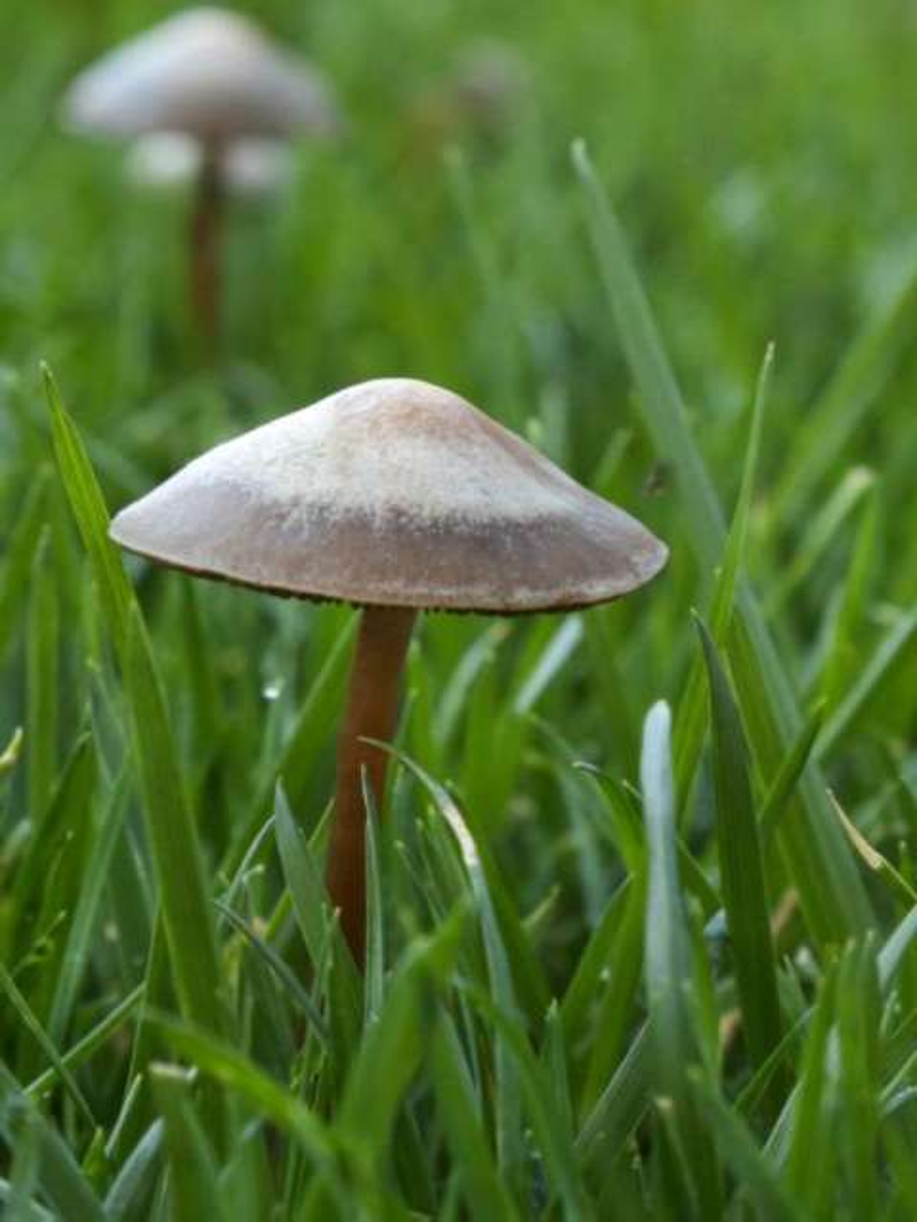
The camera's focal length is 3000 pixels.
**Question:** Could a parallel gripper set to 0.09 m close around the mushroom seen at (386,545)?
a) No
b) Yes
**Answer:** b

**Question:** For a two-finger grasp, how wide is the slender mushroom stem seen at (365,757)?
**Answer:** 0.003 m.

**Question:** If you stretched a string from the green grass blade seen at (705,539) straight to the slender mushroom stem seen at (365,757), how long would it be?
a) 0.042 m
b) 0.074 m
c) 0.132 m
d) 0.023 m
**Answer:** a

